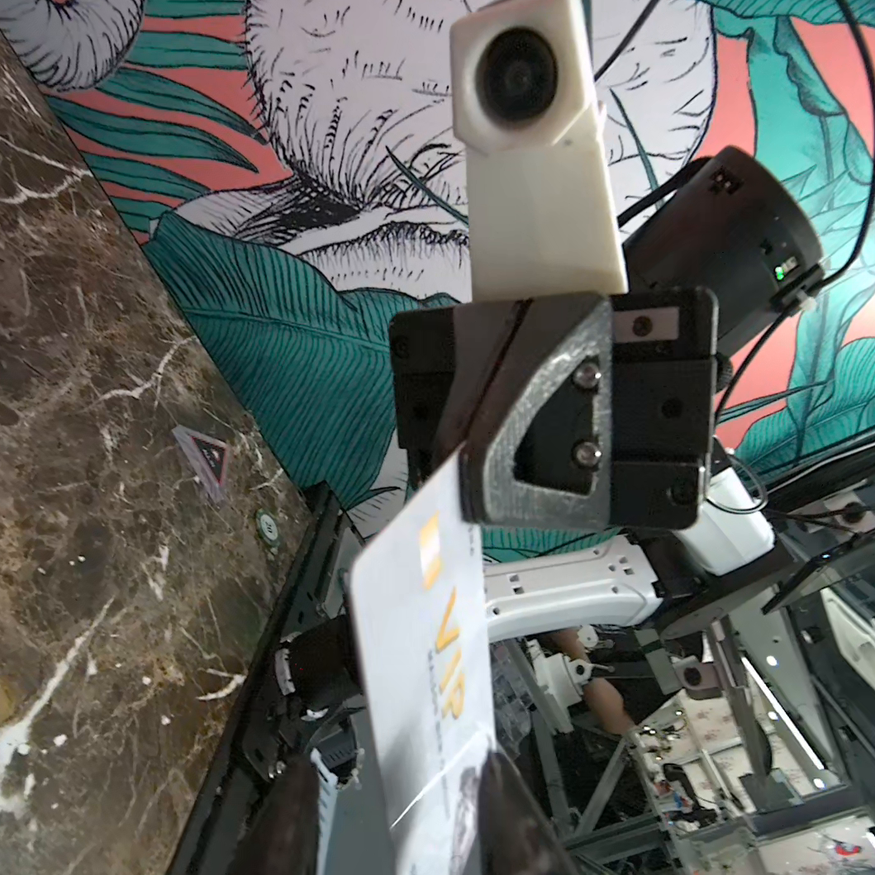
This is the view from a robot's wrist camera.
fingers to the white VIP credit card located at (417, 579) how far
In m, please.
Answer:
0.033m
